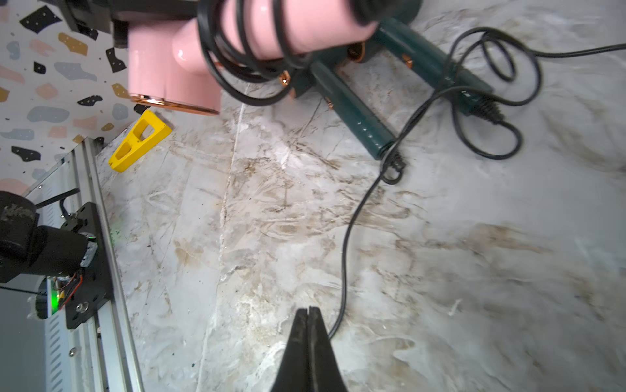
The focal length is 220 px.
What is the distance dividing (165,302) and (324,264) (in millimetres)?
215

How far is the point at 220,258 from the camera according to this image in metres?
0.285

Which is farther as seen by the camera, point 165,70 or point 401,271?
point 401,271

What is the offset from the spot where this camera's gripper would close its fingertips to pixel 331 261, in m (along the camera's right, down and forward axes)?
(0.024, 0.018, 0.147)

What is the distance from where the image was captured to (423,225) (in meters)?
0.229

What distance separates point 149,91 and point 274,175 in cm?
16.7

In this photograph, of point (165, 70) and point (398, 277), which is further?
point (398, 277)

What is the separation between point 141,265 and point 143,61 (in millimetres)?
270

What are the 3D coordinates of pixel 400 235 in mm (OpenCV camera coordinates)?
(97, 40, 232)

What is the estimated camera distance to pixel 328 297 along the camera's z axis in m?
0.229

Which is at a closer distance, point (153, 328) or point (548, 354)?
point (548, 354)

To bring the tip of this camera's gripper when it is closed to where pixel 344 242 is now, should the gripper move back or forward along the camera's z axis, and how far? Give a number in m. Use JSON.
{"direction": "forward", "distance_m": 0.143}

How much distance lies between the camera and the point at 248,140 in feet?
1.165

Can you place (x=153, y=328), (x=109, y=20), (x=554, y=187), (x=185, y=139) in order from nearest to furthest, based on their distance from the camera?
(x=109, y=20), (x=554, y=187), (x=153, y=328), (x=185, y=139)

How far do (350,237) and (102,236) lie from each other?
0.411 m

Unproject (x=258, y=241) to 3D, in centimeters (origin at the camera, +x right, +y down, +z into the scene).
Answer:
(-6.4, 5.5, 27.8)

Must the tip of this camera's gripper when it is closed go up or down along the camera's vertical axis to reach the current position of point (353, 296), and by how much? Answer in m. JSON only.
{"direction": "down", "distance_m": 0.046}

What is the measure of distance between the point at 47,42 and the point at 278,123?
47.1 cm

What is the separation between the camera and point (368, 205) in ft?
0.837

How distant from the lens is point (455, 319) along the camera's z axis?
19.2 cm

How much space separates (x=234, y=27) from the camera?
0.111 meters

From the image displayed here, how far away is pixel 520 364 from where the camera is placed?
170 mm

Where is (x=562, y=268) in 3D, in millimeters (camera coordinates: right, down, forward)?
(214, 58, 185)

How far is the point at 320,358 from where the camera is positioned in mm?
67

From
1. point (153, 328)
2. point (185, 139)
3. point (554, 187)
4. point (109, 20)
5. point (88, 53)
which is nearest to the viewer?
point (109, 20)

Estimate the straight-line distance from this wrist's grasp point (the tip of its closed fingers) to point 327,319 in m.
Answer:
0.144

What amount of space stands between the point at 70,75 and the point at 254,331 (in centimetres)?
60.1
